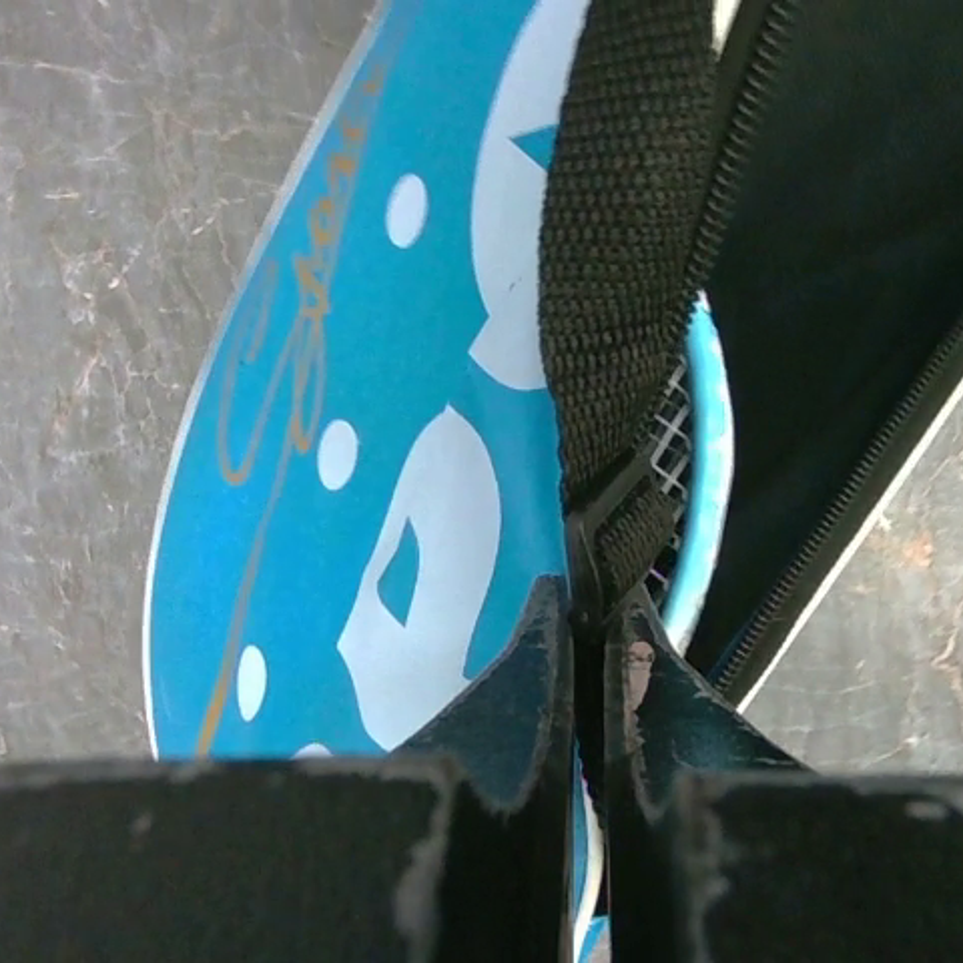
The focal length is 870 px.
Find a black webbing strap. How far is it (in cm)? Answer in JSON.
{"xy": [630, 159], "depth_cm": 10.0}
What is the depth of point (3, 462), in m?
0.336
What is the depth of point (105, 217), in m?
0.306
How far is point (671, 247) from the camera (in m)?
0.104
